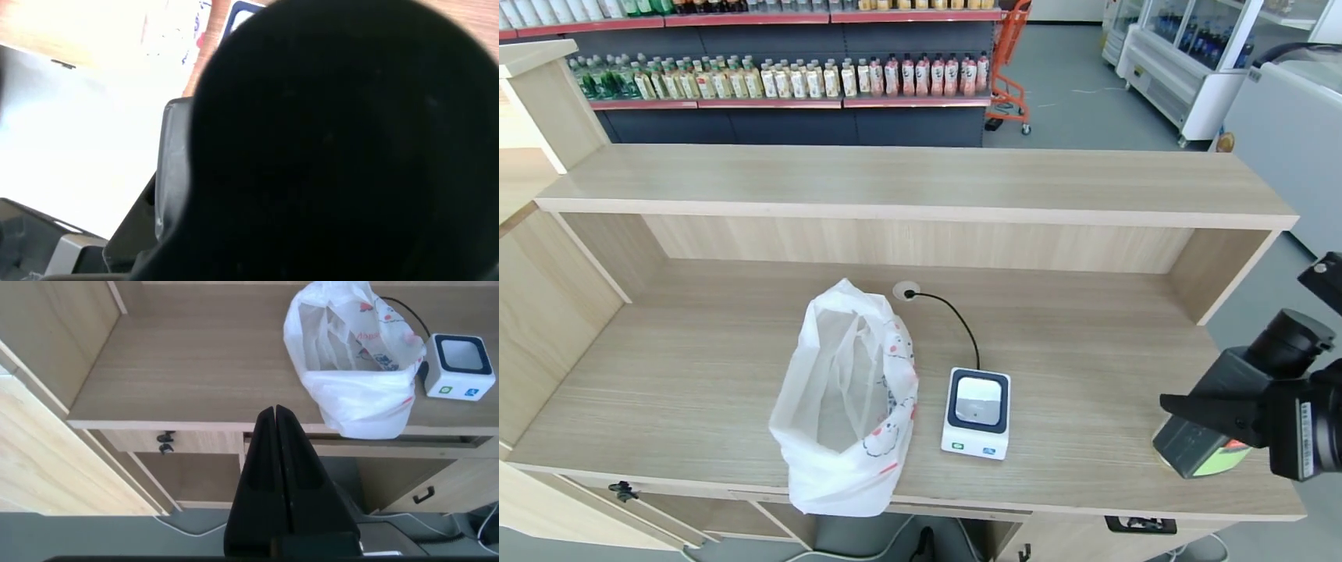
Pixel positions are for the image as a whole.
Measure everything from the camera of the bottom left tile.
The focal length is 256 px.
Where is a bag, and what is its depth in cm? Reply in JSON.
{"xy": [355, 355], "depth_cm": 55.1}
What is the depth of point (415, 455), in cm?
56.5
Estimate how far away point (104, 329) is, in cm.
58.5
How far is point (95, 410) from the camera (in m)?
0.471
